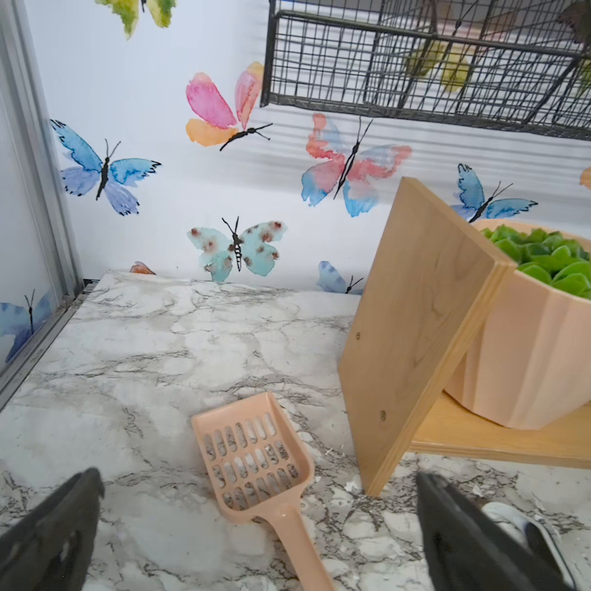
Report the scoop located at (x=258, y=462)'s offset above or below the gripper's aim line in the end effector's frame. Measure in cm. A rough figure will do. down: 17
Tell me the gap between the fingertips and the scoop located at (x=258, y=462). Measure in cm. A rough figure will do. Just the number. 22
